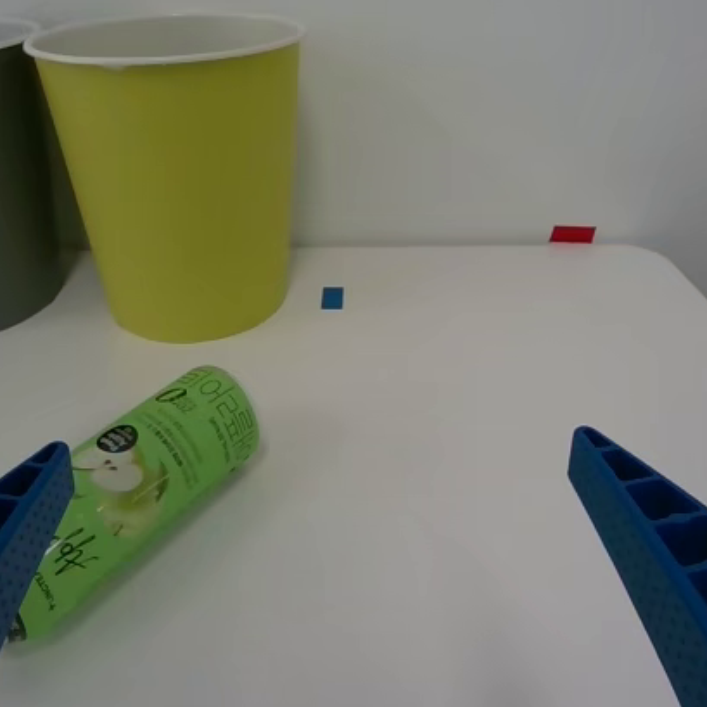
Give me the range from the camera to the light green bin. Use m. 0.467 m.
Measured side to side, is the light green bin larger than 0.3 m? No.
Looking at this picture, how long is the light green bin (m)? 0.276 m.
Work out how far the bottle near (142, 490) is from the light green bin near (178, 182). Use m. 0.211 m.
